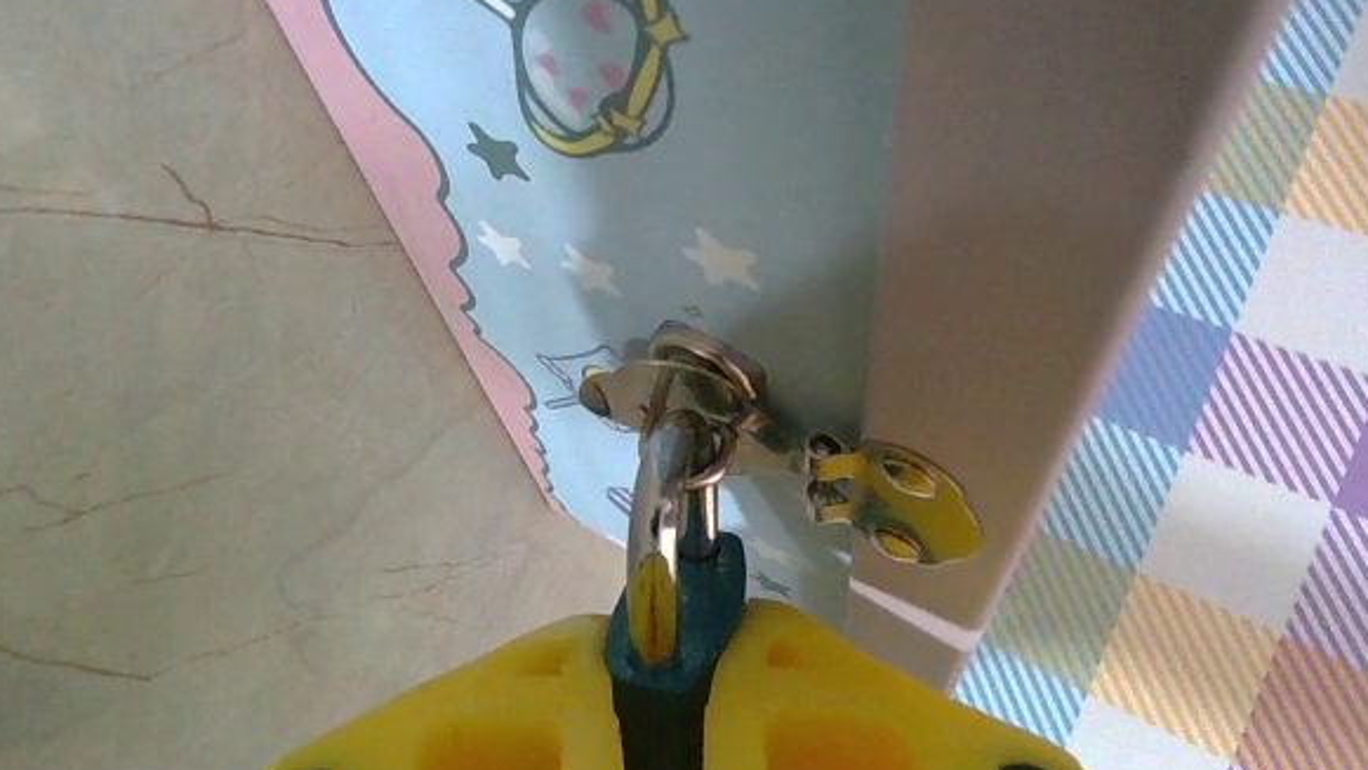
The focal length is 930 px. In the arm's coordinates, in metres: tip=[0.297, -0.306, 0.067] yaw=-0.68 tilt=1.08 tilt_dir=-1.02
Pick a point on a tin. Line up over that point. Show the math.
Tin: at (691, 102)
Spot straight below the gripper: (307, 479)
Error right in the image ≈ 0.011 m
Error up in the image ≈ 0.056 m
Image right, in the arm's axes = (cos(yaw), sin(yaw)) = (cos(-0.68), sin(-0.68)) = (0.778, -0.629)
Image up, in the arm's axes = (-sin(yaw), cos(yaw)) = (0.629, 0.778)
Move = error right · image right + error up · image up = 0.011 · (0.778, -0.629) + 0.056 · (0.629, 0.778) = (0.044, 0.037) m
Target = tip + move = (0.297, -0.306) + (0.044, 0.037) = (0.341, -0.269) m
Length of the move = √(0.044² + 0.037²) = 0.057 m
Already lined up (within 0.02 m)? 0.057 ≥ 0.02, so no
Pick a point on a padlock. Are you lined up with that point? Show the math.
Padlock: at (702, 608)
Spot straight below the gripper: (307, 479)
Error right in the image ≈ 0.001 m
Error up in the image ≈ 0.013 m (measured in the arm's xy plane; from this camera angle, the point appears below the landing spot)
Image right, in the arm's axes = (cos(yaw), sin(yaw)) = (cos(-0.68), sin(-0.68)) = (0.778, -0.629)
Image up, in the arm's axes = (-sin(yaw), cos(yaw)) = (0.629, 0.778)
Move = error right · image right + error up · image up = 0.001 · (0.778, -0.629) + 0.013 · (0.629, 0.778) = (0.009, 0.009) m
Target = tip + move = (0.297, -0.306) + (0.009, 0.009) = (0.306, -0.297) m
Length of the move = √(0.009² + 0.009²) = 0.013 m
Lined up (within 0.02 m)? 0.013 < 0.02, so yes
